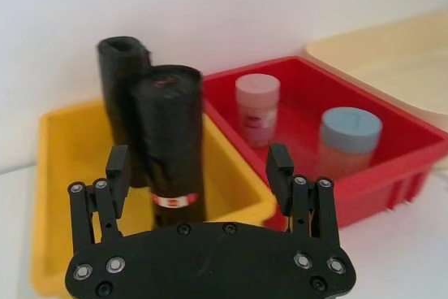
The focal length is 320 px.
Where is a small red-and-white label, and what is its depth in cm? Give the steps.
Position in the image: (174, 199)
Opposite edges: (155, 202), (196, 200)
Apparent size = √((196 - 155)² + (202 - 200)²) = 41 px
Actual size ≈ 3.2 cm
Distance = focal length × actual size / apparent size = 320 × 3.2 / 41 = 25.0 cm
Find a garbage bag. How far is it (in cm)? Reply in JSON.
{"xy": [168, 135], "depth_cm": 21.2}
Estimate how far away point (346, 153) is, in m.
0.298
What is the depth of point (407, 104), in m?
0.338
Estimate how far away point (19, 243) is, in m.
0.316
